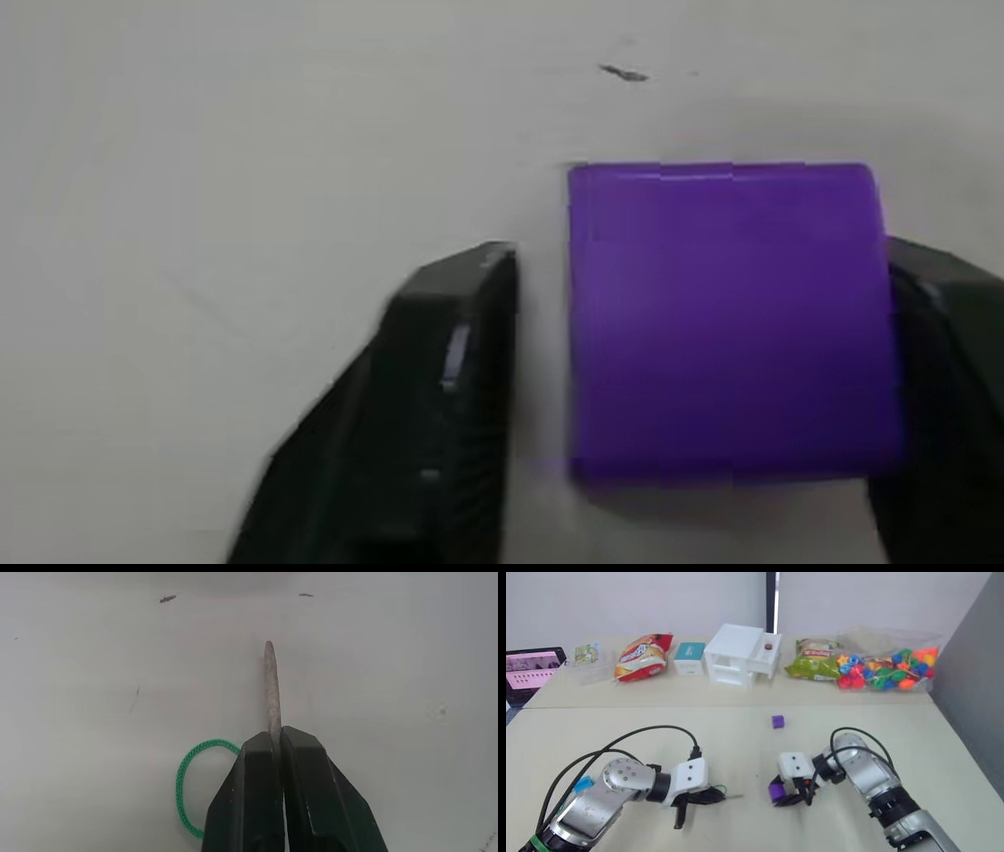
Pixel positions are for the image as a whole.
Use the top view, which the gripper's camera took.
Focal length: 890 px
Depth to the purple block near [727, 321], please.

roughly 0.081 metres

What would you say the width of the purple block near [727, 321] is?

roughly 0.029 metres

